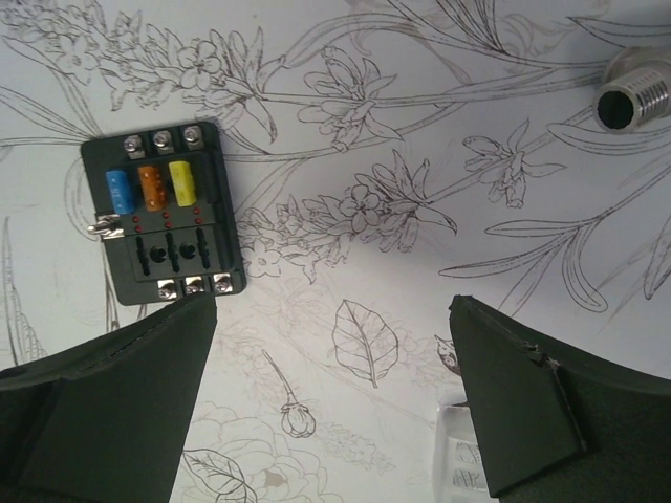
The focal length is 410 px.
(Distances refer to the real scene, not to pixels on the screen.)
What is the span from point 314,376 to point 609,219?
0.540 ft

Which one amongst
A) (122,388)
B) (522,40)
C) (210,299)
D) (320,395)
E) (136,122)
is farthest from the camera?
(320,395)

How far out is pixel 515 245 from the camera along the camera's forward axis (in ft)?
0.645

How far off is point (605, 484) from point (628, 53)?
16.8 centimetres

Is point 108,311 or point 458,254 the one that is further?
point 108,311

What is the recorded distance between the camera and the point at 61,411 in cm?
6.7

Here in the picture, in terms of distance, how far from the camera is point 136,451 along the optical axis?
0.303 feet

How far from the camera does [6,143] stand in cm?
21.0

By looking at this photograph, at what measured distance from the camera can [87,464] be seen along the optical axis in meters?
0.075

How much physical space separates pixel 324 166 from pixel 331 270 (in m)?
0.052

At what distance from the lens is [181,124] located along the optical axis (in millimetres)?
200

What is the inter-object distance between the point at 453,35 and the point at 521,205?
8.3cm

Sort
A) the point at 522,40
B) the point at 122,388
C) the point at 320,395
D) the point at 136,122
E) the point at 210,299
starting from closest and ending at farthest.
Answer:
the point at 122,388, the point at 210,299, the point at 522,40, the point at 136,122, the point at 320,395

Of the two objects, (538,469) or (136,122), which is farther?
(136,122)

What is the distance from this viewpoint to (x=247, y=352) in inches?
8.73

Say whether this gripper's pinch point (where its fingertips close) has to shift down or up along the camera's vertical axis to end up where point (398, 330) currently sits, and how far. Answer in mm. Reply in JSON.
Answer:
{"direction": "down", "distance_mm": 21}

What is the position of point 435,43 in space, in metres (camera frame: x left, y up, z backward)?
(-0.043, 0.093, -0.181)

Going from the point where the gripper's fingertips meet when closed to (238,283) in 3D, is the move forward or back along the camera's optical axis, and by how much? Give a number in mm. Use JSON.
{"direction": "forward", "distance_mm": 58}

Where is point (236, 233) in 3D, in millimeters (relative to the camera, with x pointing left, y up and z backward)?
(51, 10, -207)

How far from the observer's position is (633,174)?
185 millimetres

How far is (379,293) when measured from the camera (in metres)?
0.208

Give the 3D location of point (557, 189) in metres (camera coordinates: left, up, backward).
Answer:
(-0.101, 0.030, -0.189)

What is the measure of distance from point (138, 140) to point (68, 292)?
9.7cm

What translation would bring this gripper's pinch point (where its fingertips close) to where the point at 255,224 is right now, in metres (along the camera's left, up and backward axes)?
(0.036, 0.033, -0.058)

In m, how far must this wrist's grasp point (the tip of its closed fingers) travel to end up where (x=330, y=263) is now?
0.060

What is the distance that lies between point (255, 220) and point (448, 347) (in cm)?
11.7

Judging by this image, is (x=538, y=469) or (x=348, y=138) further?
(x=348, y=138)
